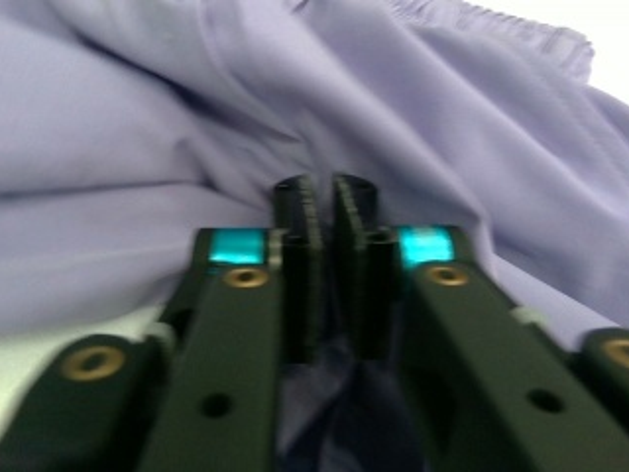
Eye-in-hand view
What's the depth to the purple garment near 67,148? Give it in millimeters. The camera is 93 mm from the purple garment near 67,148.
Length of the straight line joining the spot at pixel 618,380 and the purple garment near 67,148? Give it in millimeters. Approximately 109 mm.
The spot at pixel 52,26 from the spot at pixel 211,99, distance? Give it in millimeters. Close to 52 mm.
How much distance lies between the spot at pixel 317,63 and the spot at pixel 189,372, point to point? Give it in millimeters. Looks like 79 mm.
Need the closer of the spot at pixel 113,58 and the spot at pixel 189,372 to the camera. The spot at pixel 189,372, by the look of it.
